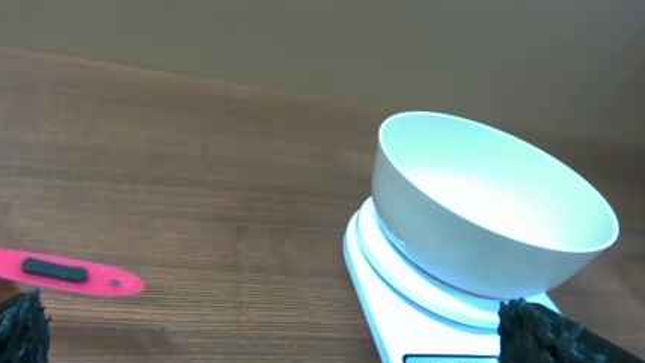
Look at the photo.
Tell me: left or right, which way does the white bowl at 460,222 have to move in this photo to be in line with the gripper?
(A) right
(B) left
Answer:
B
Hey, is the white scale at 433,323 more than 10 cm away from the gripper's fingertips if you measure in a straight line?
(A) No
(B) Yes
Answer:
B
